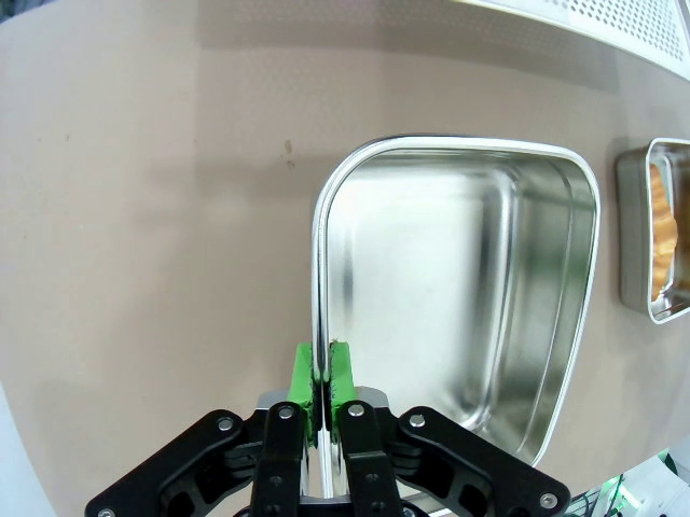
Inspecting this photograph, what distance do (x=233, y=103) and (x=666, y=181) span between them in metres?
0.476

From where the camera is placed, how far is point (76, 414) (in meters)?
0.290

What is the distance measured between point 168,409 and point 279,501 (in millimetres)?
274

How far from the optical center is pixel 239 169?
28.6cm

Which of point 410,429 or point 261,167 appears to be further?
point 261,167

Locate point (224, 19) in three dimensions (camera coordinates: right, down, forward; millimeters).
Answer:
(-92, -204, 269)

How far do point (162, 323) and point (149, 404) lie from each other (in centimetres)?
7.7

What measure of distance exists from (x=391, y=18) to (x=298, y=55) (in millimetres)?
89

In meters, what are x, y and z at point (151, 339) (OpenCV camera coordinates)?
(-0.152, 0.060, 0.293)

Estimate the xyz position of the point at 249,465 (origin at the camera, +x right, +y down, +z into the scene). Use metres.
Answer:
(-0.026, 0.058, 0.103)

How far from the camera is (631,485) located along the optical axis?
0.550 meters

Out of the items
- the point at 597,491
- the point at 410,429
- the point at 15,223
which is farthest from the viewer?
the point at 597,491

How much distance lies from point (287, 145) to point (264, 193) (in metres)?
0.040

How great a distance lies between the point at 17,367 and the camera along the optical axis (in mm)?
276

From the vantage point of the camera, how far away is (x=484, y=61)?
0.982 feet

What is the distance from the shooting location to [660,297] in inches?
13.82

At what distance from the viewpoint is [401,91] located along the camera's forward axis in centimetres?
29.4

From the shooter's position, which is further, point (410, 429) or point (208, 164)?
point (208, 164)

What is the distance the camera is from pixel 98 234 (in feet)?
0.908

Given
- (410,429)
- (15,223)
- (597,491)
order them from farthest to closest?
(597,491) → (15,223) → (410,429)

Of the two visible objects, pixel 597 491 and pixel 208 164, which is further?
pixel 597 491

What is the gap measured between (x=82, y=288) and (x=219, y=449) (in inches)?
10.22

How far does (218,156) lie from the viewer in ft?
0.928
